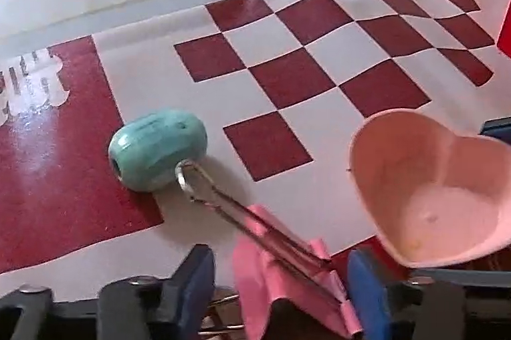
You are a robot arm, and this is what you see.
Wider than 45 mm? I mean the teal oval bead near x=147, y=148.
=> no
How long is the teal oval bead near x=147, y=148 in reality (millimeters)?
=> approximately 38 mm
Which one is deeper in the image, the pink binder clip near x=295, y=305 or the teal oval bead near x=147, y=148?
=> the teal oval bead
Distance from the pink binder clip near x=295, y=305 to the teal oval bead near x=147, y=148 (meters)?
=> approximately 0.087 m
